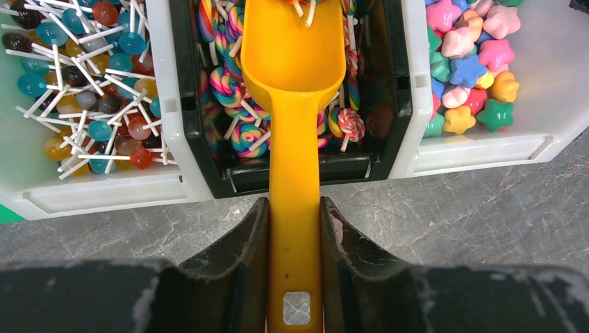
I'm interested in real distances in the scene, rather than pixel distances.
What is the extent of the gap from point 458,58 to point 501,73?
43 mm

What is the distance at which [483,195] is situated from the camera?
0.800 ft

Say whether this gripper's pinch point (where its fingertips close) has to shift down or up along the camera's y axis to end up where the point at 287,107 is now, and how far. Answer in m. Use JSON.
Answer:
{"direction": "up", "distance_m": 0.048}

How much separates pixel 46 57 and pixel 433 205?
292 millimetres

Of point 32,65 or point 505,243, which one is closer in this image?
point 32,65

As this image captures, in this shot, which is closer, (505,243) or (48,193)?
(48,193)

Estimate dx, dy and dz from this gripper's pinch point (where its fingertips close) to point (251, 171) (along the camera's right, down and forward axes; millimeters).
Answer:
(-28, -16, 40)

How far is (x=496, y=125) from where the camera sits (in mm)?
218

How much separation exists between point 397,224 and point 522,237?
108 mm

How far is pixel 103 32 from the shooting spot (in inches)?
7.16

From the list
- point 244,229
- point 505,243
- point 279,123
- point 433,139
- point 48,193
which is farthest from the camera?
point 505,243

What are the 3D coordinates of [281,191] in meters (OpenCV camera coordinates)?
(-0.008, 0.011, 0.130)

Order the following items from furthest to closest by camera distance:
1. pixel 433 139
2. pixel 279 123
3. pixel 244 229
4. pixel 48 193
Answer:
1. pixel 433 139
2. pixel 48 193
3. pixel 279 123
4. pixel 244 229

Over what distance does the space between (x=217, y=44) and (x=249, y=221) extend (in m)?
0.125

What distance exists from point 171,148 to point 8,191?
0.104 m

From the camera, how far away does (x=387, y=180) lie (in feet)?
0.783

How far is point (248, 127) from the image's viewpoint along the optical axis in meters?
0.207

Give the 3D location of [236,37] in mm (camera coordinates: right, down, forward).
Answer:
(-40, -83, 189)

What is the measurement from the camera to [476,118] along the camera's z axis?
227 millimetres

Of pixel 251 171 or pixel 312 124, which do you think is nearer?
pixel 312 124

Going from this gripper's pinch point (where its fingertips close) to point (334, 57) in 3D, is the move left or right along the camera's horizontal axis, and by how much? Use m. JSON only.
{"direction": "right", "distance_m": 0.022}

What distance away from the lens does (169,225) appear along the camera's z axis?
230mm

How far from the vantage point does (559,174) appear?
9.74 inches

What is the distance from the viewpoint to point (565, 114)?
7.45 inches

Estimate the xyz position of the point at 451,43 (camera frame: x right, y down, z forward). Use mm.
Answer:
(107, -87, 209)

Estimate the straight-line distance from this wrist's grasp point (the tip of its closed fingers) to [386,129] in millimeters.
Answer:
71

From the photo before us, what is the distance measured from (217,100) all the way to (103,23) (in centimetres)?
8.8
